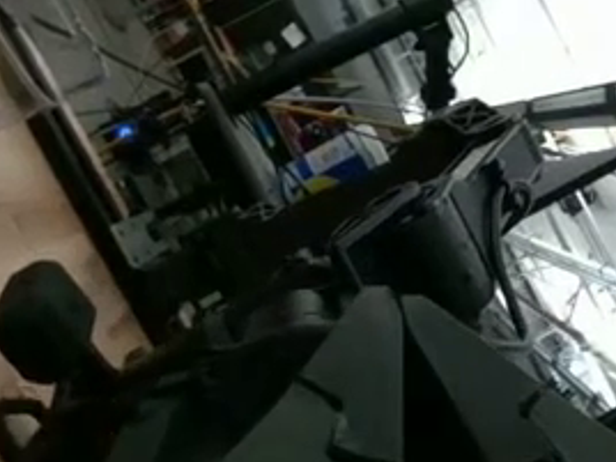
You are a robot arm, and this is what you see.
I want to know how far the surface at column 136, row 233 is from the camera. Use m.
0.87 meters
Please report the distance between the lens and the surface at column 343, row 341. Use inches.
3 inches
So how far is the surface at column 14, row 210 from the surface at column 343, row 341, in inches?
25 inches
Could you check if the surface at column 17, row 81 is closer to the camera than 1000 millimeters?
yes
